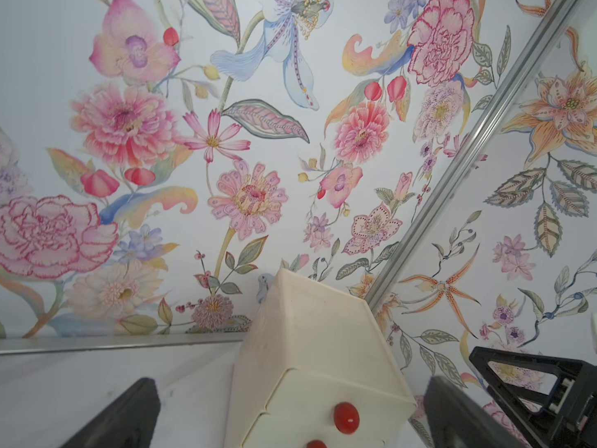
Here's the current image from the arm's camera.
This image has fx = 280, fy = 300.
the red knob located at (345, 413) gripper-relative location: 0.06 metres right / 0.23 metres down / 0.14 metres forward
